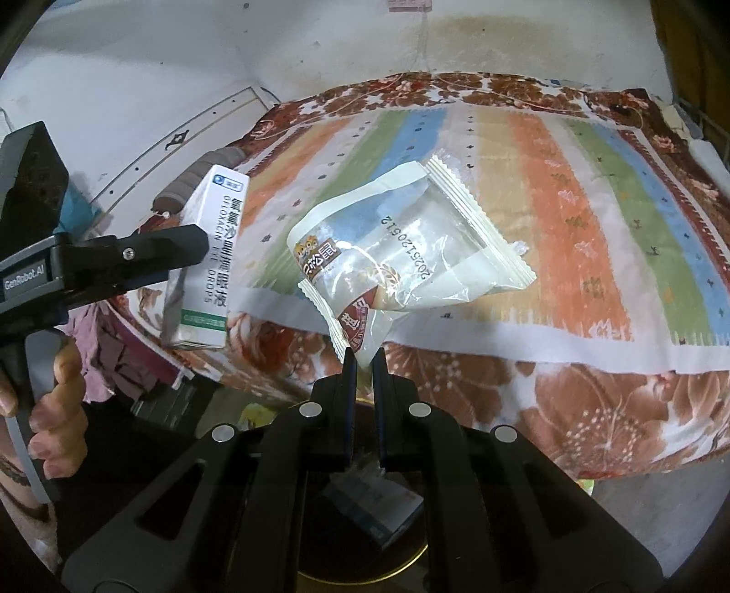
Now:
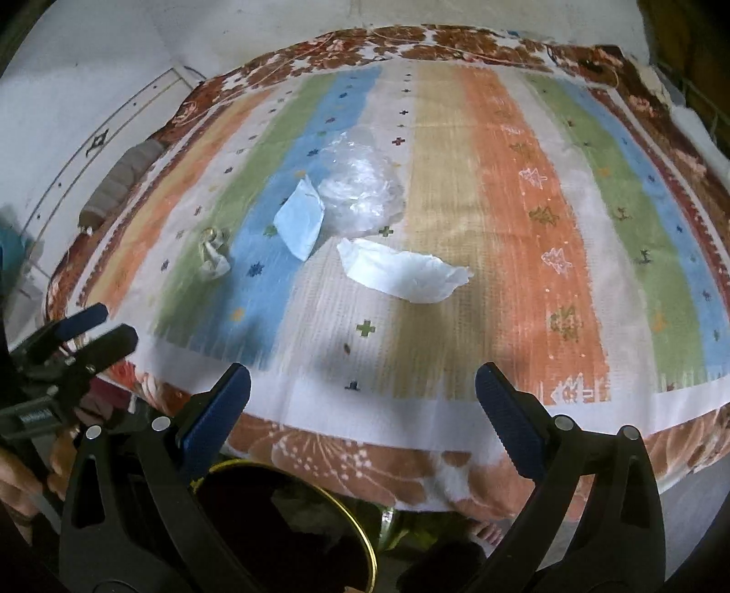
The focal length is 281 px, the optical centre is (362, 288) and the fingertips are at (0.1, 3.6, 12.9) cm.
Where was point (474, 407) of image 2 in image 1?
[535, 330]
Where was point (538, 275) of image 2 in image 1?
[572, 256]
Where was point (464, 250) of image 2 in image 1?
[520, 238]
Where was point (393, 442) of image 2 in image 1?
[478, 352]
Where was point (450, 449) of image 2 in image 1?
[520, 359]
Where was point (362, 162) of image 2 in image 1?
[440, 179]
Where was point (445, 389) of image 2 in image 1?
[514, 317]
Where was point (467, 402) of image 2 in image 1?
[531, 326]
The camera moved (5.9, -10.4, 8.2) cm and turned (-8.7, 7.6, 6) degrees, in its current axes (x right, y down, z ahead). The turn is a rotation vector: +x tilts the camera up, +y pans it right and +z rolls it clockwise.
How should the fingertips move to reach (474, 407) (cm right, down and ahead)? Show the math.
Match in image 1: (535, 330)
Lens distortion: too large to triangulate
Estimated depth ~ 18.9 cm
Right of the camera ~ 8.6 cm
Down from the camera ~ 9.1 cm
From the fingertips = (right, down, depth) - fingertips = (8.6, 9.1, 18.9) - (0.1, 3.6, 12.9) = (8.5, 5.5, 6.0) cm
Between the fingers? no
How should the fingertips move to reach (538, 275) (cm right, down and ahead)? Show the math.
Match in image 1: (572, 256)
Lens distortion: too large to triangulate
Estimated depth ~ 23.7 cm
Right of the camera ~ 17.3 cm
Down from the camera ~ -1.3 cm
From the fingertips = (right, down, depth) - fingertips = (17.3, -1.3, 23.7) - (0.1, 3.6, 12.9) = (17.2, -4.9, 10.8) cm
Between the fingers? no
